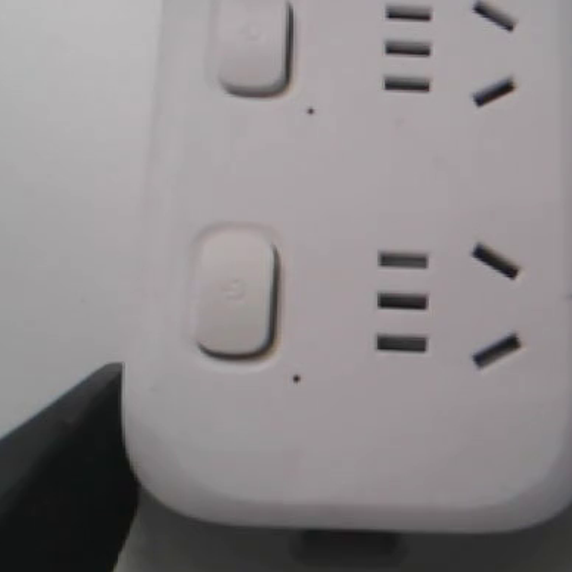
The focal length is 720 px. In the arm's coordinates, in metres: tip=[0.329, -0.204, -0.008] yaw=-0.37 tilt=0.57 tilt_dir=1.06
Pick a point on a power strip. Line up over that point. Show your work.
Power strip: pixel (364, 345)
Going straight down, the gripper lands at: (360, 440)
Offset right in the image ~ -0.002 m
Offset up in the image ~ 0.014 m
Image right, in the arm's axes = (cos(yaw), sin(yaw)) = (cos(-0.37), sin(-0.37)) = (0.932, -0.362)
Image up, in the arm's axes = (-sin(yaw), cos(yaw)) = (0.362, 0.932)
Move = offset right * image right + offset up * image up = -0.002 * (0.932, -0.362) + 0.014 * (0.362, 0.932) = (0.003, 0.014) m
New position = tip + move = (0.329, -0.204) + (0.003, 0.014) = (0.332, -0.190) m
Length of the move = sqrt(0.003**2 + 0.014**2) = 0.014 m
Lined up before the move (within 0.02 m)? 0.014 < 0.02, so yes
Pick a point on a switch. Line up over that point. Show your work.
Switch: pixel (254, 11)
Going straight down, the gripper lands at: (360, 440)
Offset right in the image ~ -0.019 m
Offset up in the image ~ 0.067 m
Image right, in the arm's axes = (cos(yaw), sin(yaw)) = (cos(-0.37), sin(-0.37)) = (0.932, -0.362)
Image up, in the arm's axes = (-sin(yaw), cos(yaw)) = (0.362, 0.932)
Move = offset right * image right + offset up * image up = -0.019 * (0.932, -0.362) + 0.067 * (0.362, 0.932) = (0.007, 0.069) m
New position = tip + move = (0.329, -0.204) + (0.007, 0.069) = (0.336, -0.135) m
Length of the move = sqrt(0.007**2 + 0.069**2) = 0.069 m
Lined up before the move (within 0.02 m)? 0.069 >= 0.02, so no
